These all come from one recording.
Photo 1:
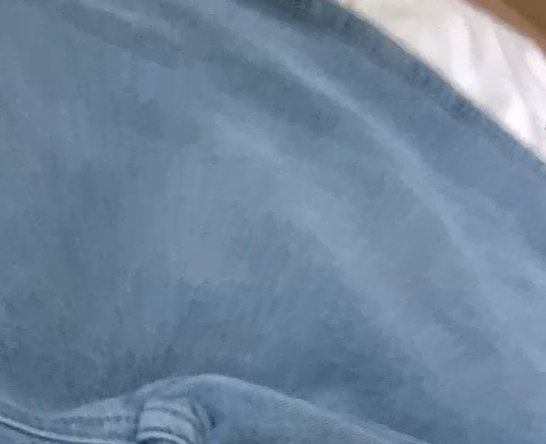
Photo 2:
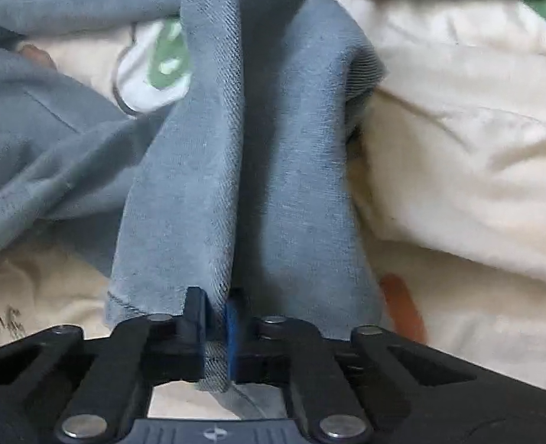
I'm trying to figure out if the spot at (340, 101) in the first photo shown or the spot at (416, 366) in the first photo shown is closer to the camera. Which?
spot at (416, 366) in the first photo shown
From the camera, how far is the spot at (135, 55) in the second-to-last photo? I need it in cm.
22.1
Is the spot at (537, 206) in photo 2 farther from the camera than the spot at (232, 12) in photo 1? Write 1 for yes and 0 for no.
0
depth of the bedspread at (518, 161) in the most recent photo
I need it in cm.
17.5
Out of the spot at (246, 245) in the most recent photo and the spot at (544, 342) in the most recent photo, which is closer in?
spot at (246, 245) in the most recent photo
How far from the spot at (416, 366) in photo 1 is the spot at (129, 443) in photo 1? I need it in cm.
11.1
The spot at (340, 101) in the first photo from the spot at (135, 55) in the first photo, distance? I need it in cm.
9.4
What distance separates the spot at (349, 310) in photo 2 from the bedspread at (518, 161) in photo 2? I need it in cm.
10.8
